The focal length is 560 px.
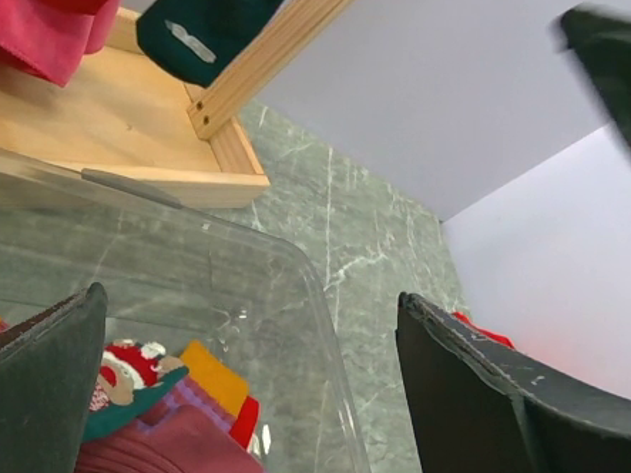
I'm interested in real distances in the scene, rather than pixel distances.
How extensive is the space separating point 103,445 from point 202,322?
0.626ft

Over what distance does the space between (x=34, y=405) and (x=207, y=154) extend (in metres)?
0.60

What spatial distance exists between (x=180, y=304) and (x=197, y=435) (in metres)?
0.15

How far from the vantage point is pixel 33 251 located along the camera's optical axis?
17.52 inches

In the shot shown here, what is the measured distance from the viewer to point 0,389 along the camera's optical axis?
0.09 metres

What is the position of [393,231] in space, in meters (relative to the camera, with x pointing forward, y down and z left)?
(0.986, -0.009, -0.134)

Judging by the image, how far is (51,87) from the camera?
1.785 feet

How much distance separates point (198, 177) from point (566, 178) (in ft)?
2.47

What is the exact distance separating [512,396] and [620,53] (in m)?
0.19

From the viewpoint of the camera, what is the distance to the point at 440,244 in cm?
111.4

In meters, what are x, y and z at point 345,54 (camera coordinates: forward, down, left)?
(0.829, -0.269, -0.043)

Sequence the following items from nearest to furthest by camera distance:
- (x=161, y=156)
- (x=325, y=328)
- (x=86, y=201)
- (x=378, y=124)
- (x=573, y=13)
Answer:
(x=573, y=13), (x=86, y=201), (x=325, y=328), (x=161, y=156), (x=378, y=124)

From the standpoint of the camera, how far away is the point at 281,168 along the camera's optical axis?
811 mm

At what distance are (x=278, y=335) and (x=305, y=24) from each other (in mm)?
329

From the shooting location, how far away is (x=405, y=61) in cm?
85.7

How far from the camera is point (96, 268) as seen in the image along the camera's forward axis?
483 millimetres

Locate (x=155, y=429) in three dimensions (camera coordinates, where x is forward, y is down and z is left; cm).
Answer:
(39.0, 13.8, 11.4)

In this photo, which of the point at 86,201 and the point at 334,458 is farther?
the point at 334,458

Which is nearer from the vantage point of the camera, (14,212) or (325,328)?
(14,212)

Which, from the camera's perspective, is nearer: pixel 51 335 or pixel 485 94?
pixel 51 335

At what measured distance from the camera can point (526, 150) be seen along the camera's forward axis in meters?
1.06

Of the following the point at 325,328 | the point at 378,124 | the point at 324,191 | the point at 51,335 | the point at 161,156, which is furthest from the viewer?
the point at 378,124

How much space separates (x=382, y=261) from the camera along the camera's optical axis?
2.944 feet
